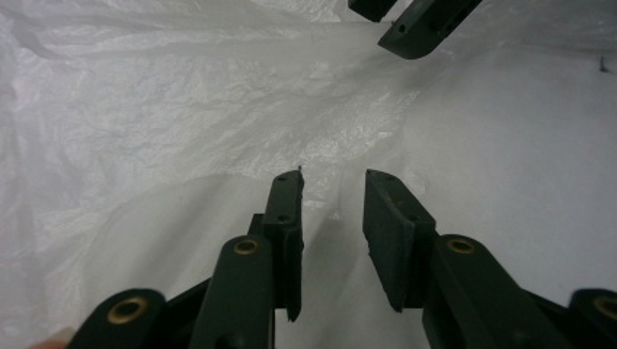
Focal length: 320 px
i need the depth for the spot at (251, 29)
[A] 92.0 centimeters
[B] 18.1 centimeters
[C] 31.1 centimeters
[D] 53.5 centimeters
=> [B] 18.1 centimeters
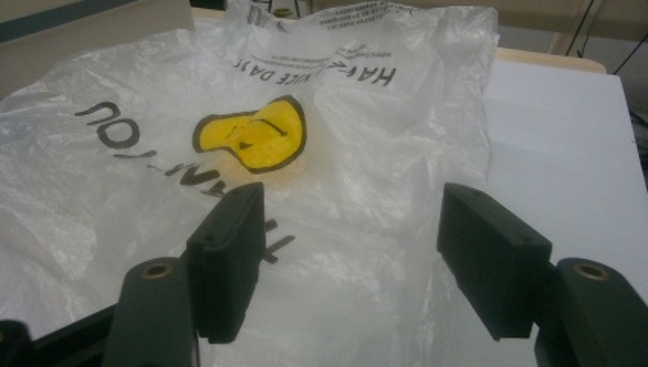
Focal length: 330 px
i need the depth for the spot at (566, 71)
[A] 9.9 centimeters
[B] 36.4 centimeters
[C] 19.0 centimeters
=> [B] 36.4 centimeters
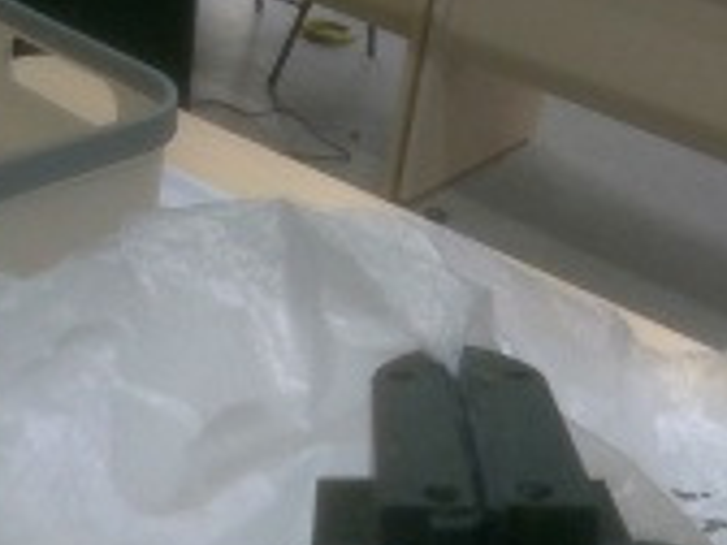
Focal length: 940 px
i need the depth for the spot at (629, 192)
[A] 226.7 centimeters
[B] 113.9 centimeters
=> [A] 226.7 centimeters
